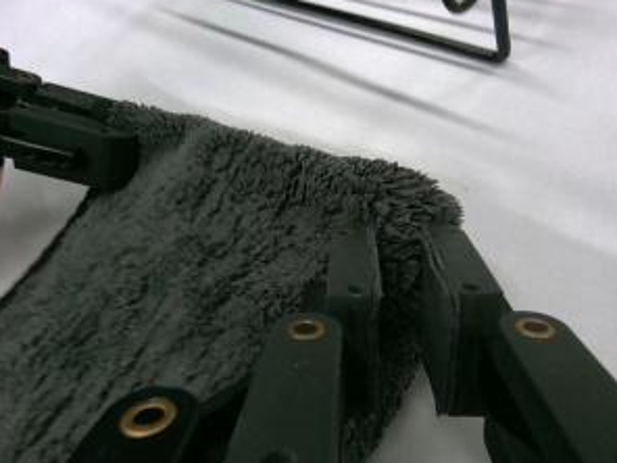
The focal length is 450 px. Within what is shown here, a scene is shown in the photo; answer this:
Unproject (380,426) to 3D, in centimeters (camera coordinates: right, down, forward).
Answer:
(1.6, 4.2, 9.6)

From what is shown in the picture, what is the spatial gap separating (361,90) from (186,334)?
10.9cm

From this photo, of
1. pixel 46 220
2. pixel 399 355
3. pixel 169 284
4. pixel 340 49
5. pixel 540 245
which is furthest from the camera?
pixel 46 220

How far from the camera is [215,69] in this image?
22.3 cm

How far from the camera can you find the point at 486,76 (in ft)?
0.499

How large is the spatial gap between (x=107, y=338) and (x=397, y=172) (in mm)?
97

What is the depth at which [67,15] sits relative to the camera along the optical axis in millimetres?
332

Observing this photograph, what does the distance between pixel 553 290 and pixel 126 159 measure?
0.152 metres

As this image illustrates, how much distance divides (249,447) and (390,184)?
81 millimetres

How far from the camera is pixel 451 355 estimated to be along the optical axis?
0.076 metres

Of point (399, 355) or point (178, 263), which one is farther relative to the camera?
point (178, 263)

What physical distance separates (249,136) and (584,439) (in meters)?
0.138

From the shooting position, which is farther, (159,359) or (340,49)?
(340,49)

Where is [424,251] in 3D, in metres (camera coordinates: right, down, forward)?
(0.024, 0.004, 0.093)

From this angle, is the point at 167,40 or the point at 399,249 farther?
the point at 167,40

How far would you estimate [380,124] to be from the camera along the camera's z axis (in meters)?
0.163

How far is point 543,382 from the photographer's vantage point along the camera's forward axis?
0.054 meters

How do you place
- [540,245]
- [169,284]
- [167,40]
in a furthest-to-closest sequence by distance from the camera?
[167,40]
[169,284]
[540,245]

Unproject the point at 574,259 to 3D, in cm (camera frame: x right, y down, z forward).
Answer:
(7.0, 0.7, 11.2)

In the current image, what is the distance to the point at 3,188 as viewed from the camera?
0.254 meters

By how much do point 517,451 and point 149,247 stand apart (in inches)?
5.08

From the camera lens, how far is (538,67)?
0.144 meters

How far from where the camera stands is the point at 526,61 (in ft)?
0.484
